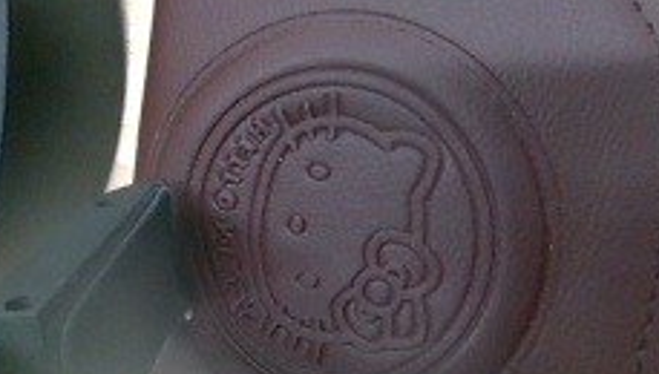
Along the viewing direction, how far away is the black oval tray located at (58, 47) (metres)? Somewhere near 0.113 metres.
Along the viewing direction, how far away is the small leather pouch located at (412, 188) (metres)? Somewhere near 0.087 metres.
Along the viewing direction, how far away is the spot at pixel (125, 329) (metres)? Somewhere near 0.076 metres.
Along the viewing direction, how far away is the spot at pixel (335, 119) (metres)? Somewhere near 0.089 metres.
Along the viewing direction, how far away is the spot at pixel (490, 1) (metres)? Somewhere near 0.081 metres.
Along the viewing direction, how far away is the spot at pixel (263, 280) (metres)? Somewhere near 0.094 metres.
